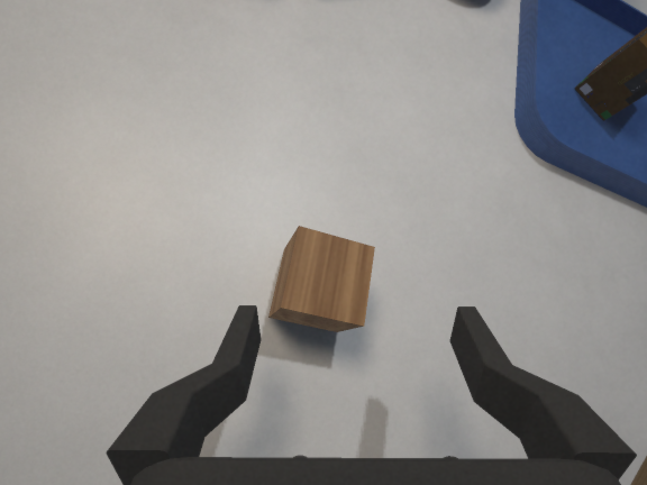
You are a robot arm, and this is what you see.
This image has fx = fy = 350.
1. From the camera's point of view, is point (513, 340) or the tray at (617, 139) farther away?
the tray at (617, 139)
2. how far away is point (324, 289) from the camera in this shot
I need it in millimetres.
167 mm
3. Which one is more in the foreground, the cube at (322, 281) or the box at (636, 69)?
the cube
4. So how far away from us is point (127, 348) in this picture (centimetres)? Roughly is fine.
17 cm
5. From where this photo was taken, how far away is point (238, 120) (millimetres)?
228 mm
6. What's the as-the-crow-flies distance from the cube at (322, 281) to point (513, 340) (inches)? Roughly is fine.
6 in
